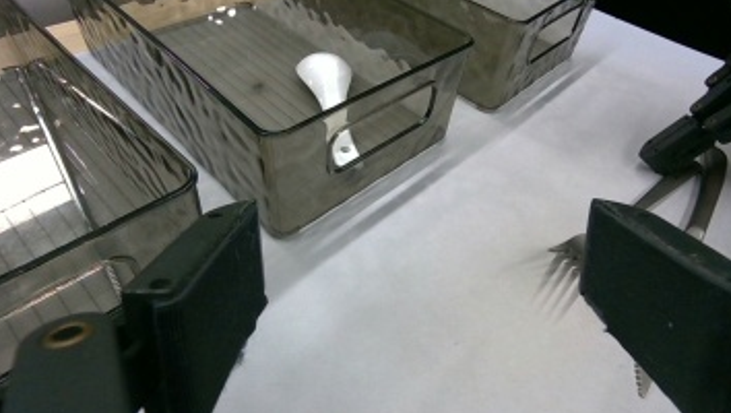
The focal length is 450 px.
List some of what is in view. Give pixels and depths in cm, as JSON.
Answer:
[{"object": "fork tines", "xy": [564, 257], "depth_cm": 25.8}]

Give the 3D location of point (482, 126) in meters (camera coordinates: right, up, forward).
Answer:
(0.089, 0.060, 0.334)

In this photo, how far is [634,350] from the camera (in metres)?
0.079

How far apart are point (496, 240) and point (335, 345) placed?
11.3cm

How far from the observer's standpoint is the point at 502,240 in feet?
0.862

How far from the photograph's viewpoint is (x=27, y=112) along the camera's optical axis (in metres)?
0.303

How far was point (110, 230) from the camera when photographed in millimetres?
156

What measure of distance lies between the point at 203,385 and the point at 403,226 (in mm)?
197

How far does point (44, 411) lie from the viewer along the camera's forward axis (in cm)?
5.2

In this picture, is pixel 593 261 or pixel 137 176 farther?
pixel 137 176

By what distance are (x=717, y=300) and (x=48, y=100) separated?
373mm

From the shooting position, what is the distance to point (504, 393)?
20.3cm

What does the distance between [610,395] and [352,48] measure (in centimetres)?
29.0

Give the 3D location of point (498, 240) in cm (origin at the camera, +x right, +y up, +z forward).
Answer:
(7.9, -2.0, 26.3)

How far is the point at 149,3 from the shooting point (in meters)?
0.375

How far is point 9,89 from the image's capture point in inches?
12.49

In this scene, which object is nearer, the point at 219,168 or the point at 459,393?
the point at 459,393

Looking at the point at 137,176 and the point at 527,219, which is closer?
the point at 137,176
